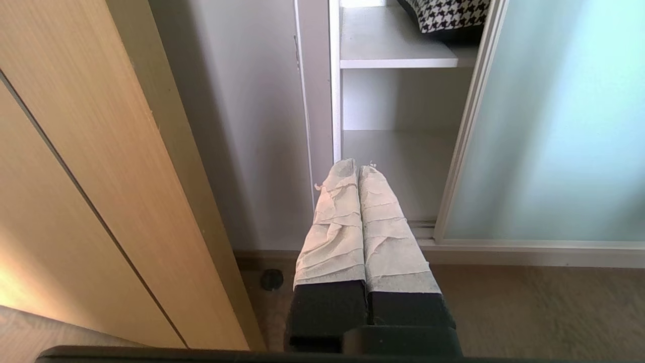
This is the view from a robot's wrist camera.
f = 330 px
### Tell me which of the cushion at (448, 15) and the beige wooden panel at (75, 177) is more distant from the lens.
The cushion.

